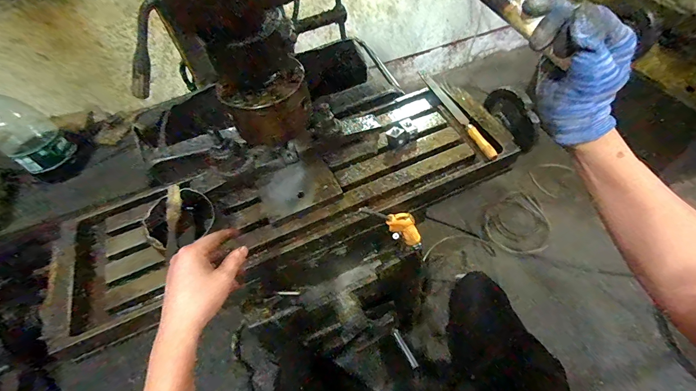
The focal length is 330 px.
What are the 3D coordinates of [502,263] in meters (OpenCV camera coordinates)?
(0.662, 0.290, 1.415)

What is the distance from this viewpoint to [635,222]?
31.1 cm

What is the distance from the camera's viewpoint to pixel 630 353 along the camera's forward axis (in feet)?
3.870

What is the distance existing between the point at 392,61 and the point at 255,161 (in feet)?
5.455

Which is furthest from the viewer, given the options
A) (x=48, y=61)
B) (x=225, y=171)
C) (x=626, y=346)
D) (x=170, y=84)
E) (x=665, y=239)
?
(x=170, y=84)

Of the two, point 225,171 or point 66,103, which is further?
point 66,103

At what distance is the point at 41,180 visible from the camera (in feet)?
4.154

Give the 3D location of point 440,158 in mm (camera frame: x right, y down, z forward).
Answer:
(168, -68, 600)

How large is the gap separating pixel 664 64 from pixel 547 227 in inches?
27.86

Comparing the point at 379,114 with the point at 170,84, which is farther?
the point at 170,84

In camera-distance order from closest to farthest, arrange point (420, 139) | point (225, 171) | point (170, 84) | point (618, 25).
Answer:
point (618, 25)
point (225, 171)
point (420, 139)
point (170, 84)

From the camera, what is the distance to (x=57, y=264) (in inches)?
23.10

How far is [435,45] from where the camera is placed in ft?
6.548

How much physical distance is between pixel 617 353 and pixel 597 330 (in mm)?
92

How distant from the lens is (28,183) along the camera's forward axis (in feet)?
4.147

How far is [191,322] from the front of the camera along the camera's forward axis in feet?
1.077

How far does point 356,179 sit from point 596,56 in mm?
384

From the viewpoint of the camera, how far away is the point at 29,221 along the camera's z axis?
130.3 cm

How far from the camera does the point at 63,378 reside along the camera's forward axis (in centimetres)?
130.2

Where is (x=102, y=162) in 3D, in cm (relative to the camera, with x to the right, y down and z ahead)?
(-98.6, -13.4, 135.6)

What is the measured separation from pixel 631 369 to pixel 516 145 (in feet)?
3.790

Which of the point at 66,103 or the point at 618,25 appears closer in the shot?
the point at 618,25

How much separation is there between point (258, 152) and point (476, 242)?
1.109m
